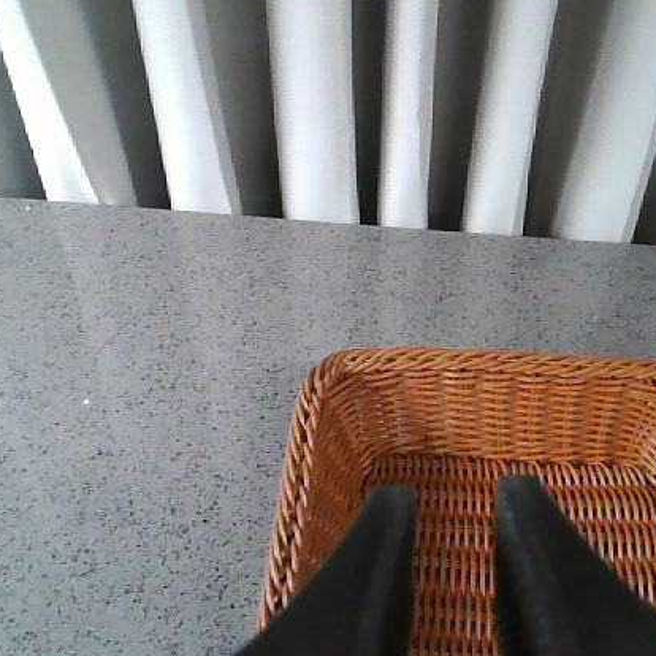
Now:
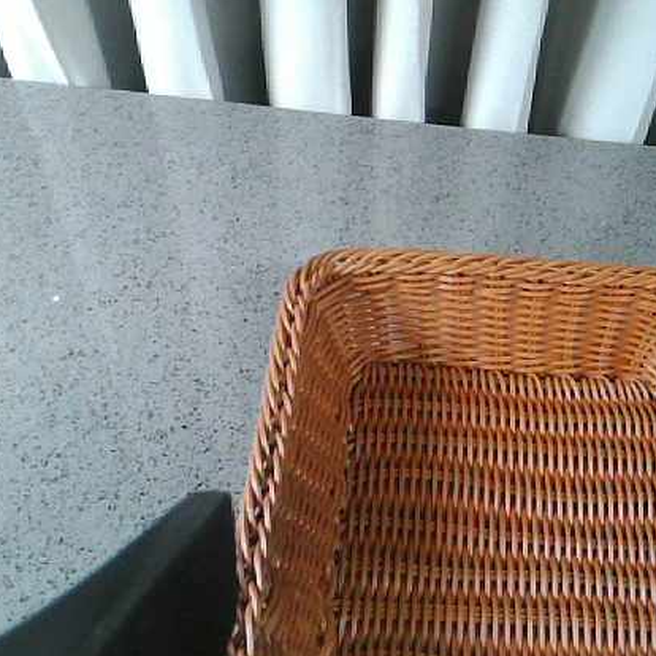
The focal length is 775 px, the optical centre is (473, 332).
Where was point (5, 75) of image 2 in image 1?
[41, 196]
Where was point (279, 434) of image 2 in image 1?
[296, 525]
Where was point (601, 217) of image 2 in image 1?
[594, 312]
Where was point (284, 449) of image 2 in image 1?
[301, 539]
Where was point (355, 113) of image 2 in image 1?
[363, 222]
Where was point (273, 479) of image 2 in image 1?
[290, 568]
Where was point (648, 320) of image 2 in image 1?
[640, 409]
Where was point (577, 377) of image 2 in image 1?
[576, 464]
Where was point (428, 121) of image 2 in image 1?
[431, 227]
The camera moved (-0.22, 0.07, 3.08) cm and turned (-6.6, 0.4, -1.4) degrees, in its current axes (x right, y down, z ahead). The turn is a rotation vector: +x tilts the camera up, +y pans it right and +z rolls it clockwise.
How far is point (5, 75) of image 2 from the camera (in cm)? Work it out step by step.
Match in image 1: (41, 196)
Lens distortion: small
Without the rotation = (41, 196) rotated by (6.6, -0.4, 1.4) degrees = (26, 90)
Parallax in x = 26 - 5 = 21 px
Pixels from centre = 26 - 473 = -447 px
Depth = (focal length * move right - pixels from centre * move ahead) / parallax = (775 * (-0.22) - (-447) * 3.08) / 21 = (-170.5 - (-1376.76)) / 21 = 1206.26 / 21 = 57.4 cm
